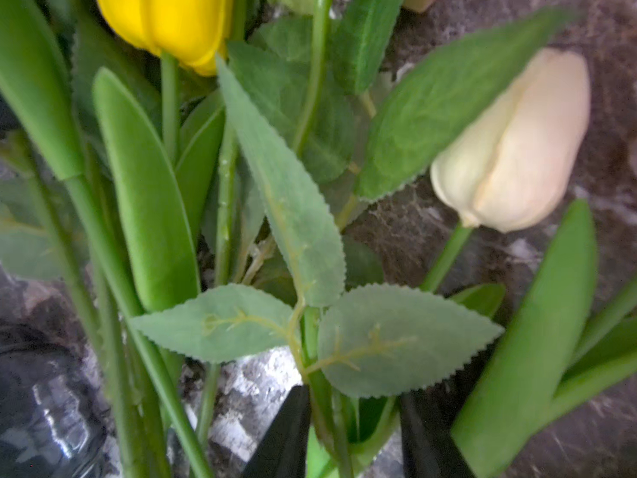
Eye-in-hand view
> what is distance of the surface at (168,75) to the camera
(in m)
0.10 m
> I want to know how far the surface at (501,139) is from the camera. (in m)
0.07 m
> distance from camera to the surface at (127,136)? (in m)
0.08 m
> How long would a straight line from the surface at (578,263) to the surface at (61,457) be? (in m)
0.18 m
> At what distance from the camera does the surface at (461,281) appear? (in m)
0.10 m
